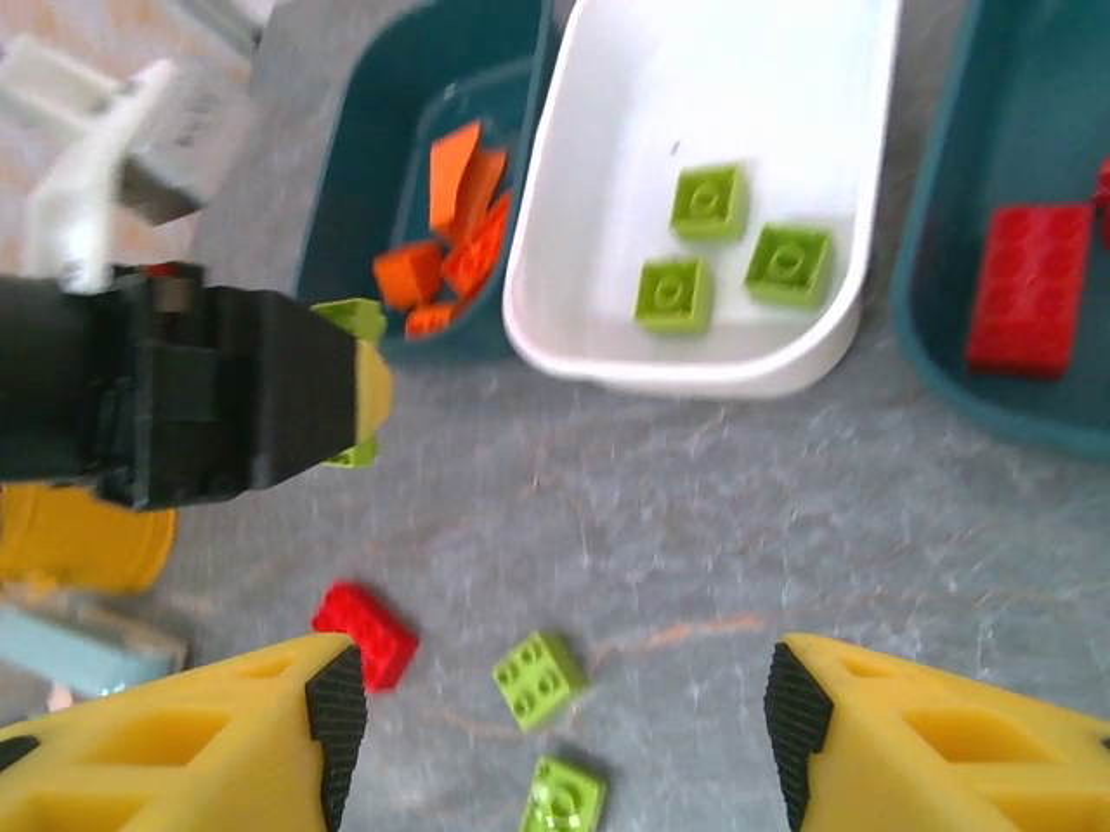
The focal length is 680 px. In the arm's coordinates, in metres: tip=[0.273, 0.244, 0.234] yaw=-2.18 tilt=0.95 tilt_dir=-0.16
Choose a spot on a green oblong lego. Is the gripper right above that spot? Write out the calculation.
Green oblong lego: pixel (538, 676)
Going straight down, the gripper lands at: (849, 666)
Offset right in the image ~ -0.130 m
Offset up in the image ~ -0.003 m
Image right, in the arm's axes = (cos(yaw), sin(yaw)) = (cos(-2.18), sin(-2.18)) = (-0.572, -0.820)
Image up, in the arm's axes = (-sin(yaw), cos(yaw)) = (0.820, -0.572)
Move = offset right * image right + offset up * image up = -0.130 * (-0.572, -0.820) + (-0.003) * (0.820, -0.572) = (0.072, 0.108) m
Goal = tip + move = (0.273, 0.244) + (0.072, 0.108) = (0.345, 0.352) m
Distance to move = sqrt(0.072**2 + 0.108**2) = 0.130 m
Lined up (within 0.02 m)? 0.130 >= 0.02, so no
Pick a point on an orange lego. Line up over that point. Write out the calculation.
Orange lego: pixel (406, 273)
Going straight down, the gripper lands at: (849, 666)
Offset right in the image ~ -0.223 m
Offset up in the image ~ 0.234 m
Image right, in the arm's axes = (cos(yaw), sin(yaw)) = (cos(-2.18), sin(-2.18)) = (-0.572, -0.820)
Image up, in the arm's axes = (-sin(yaw), cos(yaw)) = (0.820, -0.572)
Move = offset right * image right + offset up * image up = -0.223 * (-0.572, -0.820) + 0.234 * (0.820, -0.572) = (0.319, 0.049) m
Goal = tip + move = (0.273, 0.244) + (0.319, 0.049) = (0.592, 0.293) m
Distance to move = sqrt(0.319**2 + 0.049**2) = 0.323 m
Lined up before the move (within 0.02 m)? 0.323 >= 0.02, so no
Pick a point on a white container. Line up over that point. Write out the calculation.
White container: pixel (665, 85)
Going straight down, the gripper lands at: (849, 666)
Offset right in the image ~ -0.054 m
Offset up in the image ~ 0.318 m
Image right, in the arm's axes = (cos(yaw), sin(yaw)) = (cos(-2.18), sin(-2.18)) = (-0.572, -0.820)
Image up, in the arm's axes = (-sin(yaw), cos(yaw)) = (0.820, -0.572)
Move = offset right * image right + offset up * image up = -0.054 * (-0.572, -0.820) + 0.318 * (0.820, -0.572) = (0.292, -0.138) m
Goal = tip + move = (0.273, 0.244) + (0.292, -0.138) = (0.565, 0.106) m
Distance to move = sqrt(0.292**2 + (-0.138)**2) = 0.323 m
Lined up before the move (within 0.02 m)? 0.323 >= 0.02, so no
